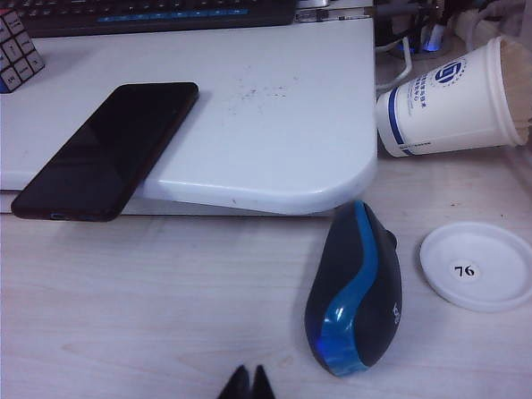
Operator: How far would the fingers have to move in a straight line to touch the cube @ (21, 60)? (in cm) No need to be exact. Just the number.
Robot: 43
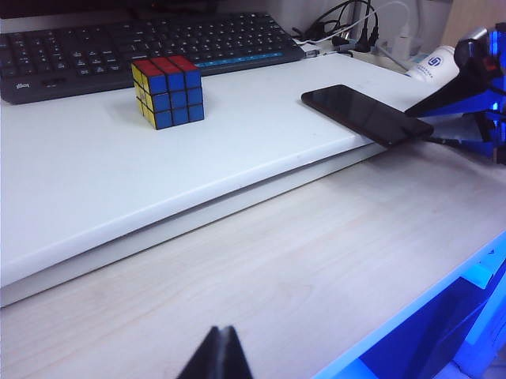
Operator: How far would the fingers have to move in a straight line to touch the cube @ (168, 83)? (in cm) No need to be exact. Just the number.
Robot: 30
